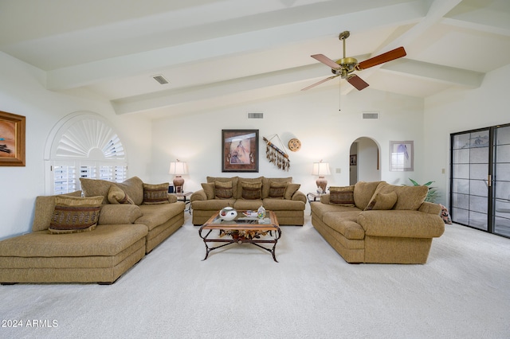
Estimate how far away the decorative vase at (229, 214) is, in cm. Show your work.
Edges: (218, 213), (237, 213)
Physical span ≈ 27.5 cm
Span in pixels = 237 − 218 = 19 px
Focal length ≈ 200 px
Distance from the camera = focal length × physical span ÷ span in pixels = 200 × 27.5 ÷ 19 = 289.5 cm
